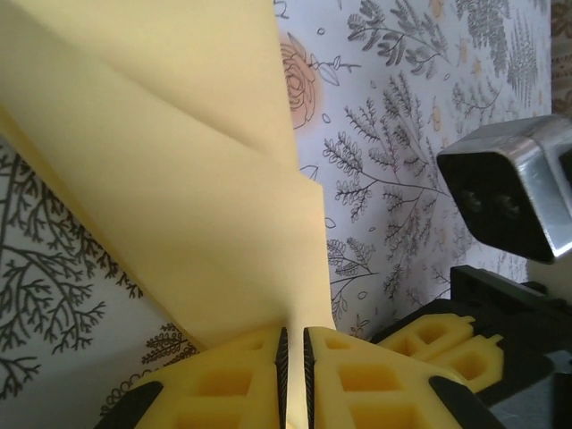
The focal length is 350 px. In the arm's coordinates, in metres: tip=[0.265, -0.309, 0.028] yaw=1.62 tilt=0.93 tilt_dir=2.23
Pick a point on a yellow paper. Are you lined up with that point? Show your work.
Yellow paper: at (215, 227)
Where the gripper would land, going straight down: (277, 337)
Offset right in the picture ≈ -0.021 m
Offset up in the picture ≈ 0.031 m
Picture right, in the arm's axes = (cos(yaw), sin(yaw)) = (cos(1.62), sin(1.62)) = (-0.049, 0.999)
Picture up, in the arm's axes = (-sin(yaw), cos(yaw)) = (-0.999, -0.049)
Move = offset right × picture right + offset up × picture up = -0.021 × (-0.049, 0.999) + 0.031 × (-0.999, -0.049) = (-0.030, -0.022) m
New position = tip + move = (0.265, -0.309) + (-0.030, -0.022) = (0.235, -0.331) m
Length of the move = √((-0.030)² + (-0.022)²) = 0.037 m
Lined up (within 0.02 m)? 0.037 ≥ 0.02, so no
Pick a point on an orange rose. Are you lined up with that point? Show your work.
Orange rose: at (300, 78)
Where the gripper would land, going straight down: (277, 337)
Offset right in the picture ≈ 0.016 m
Offset up in the picture ≈ 0.079 m
Picture right, in the arm's axes = (cos(yaw), sin(yaw)) = (cos(1.62), sin(1.62)) = (-0.049, 0.999)
Picture up, in the arm's axes = (-sin(yaw), cos(yaw)) = (-0.999, -0.049)
Move = offset right × picture right + offset up × picture up = 0.016 × (-0.049, 0.999) + 0.079 × (-0.999, -0.049) = (-0.080, 0.012) m
New position = tip + move = (0.265, -0.309) + (-0.080, 0.012) = (0.185, -0.297) m
Length of the move = √((-0.080)² + 0.012²) = 0.081 m
Lined up (within 0.02 m)? 0.081 ≥ 0.02, so no
